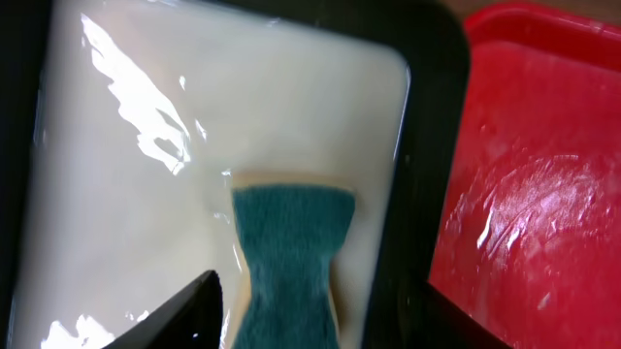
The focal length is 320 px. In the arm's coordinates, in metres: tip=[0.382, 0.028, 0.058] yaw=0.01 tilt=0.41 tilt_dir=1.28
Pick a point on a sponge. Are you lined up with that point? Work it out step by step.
Sponge: at (294, 213)
Going straight down, the gripper lands at: (297, 248)
Gap right in the image ≈ -0.001 m
Gap up in the image ≈ 0.015 m
Image right, in the arm's axes = (cos(yaw), sin(yaw)) = (cos(0.01), sin(0.01)) = (1.000, 0.010)
Image up, in the arm's axes = (-sin(yaw), cos(yaw)) = (-0.010, 1.000)
Move = gap right * image right + gap up * image up = -0.001 * (1.000, 0.010) + 0.015 * (-0.010, 1.000) = (-0.001, 0.015) m
Target = tip + move = (0.382, 0.028) + (-0.001, 0.015) = (0.381, 0.043) m
Distance to move = sqrt((-0.001)^2 + 0.015^2) = 0.015 m
Lined up (within 0.02 m)? 0.015 < 0.02, so yes
